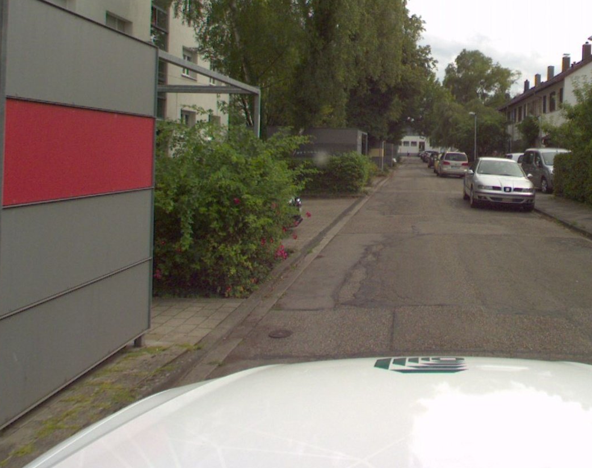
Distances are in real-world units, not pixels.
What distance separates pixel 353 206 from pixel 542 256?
26.3 feet

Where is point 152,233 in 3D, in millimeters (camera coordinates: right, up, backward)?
(-1066, 29, -4742)

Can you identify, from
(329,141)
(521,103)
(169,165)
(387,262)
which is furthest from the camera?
(521,103)

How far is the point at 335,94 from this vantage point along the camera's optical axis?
689 inches

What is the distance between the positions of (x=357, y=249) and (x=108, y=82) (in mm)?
5637

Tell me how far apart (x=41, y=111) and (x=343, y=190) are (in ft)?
50.7

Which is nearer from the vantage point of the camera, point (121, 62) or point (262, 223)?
point (121, 62)

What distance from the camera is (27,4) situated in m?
3.12

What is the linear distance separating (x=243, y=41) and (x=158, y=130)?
14.6 m

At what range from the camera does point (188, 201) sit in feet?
20.6

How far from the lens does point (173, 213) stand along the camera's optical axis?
21.0ft

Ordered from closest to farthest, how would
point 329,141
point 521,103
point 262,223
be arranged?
point 262,223 < point 329,141 < point 521,103

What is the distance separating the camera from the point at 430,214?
42.3ft

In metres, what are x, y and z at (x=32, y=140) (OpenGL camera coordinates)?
(-1.36, 0.52, -3.27)

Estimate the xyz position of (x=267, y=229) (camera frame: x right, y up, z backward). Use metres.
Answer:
(-0.28, 0.07, -6.94)

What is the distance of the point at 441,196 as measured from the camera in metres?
18.1

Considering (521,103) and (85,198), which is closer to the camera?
(85,198)

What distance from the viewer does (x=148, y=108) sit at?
4.47 metres

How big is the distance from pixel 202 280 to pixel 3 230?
3.67 meters

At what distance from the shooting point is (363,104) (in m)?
32.9

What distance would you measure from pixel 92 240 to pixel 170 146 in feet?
12.8

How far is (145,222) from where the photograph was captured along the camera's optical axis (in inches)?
179

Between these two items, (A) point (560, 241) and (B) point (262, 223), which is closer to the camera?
(B) point (262, 223)
